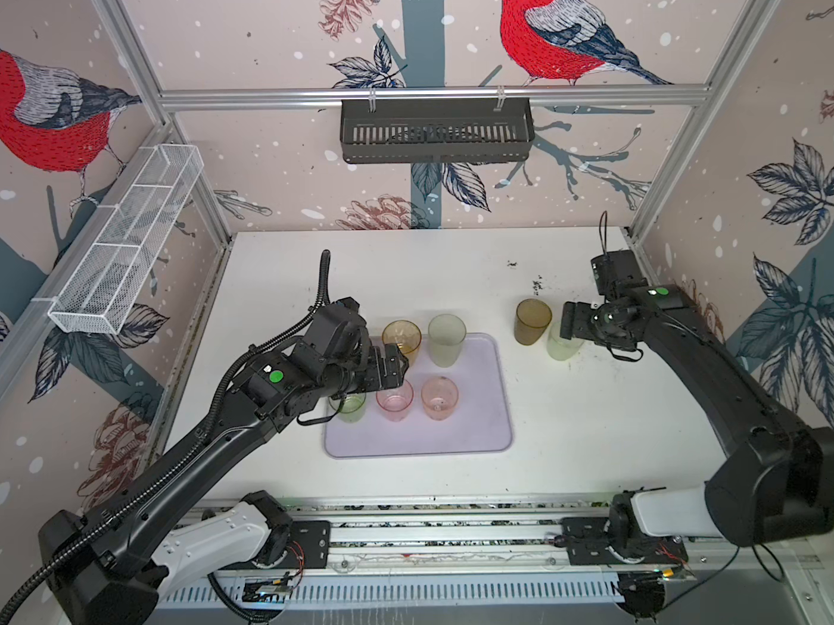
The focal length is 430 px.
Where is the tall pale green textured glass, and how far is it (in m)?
(445, 342), 0.935 m
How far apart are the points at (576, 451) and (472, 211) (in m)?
0.661
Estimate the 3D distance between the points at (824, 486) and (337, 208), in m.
1.068
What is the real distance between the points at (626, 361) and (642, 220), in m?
0.687
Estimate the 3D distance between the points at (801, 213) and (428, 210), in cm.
78.2
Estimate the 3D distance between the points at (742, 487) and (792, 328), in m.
0.480
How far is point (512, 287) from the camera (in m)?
1.114
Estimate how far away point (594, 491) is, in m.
0.802
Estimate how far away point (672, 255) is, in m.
1.103
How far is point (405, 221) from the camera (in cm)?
124.0
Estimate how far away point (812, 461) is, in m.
0.435
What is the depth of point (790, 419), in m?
0.438
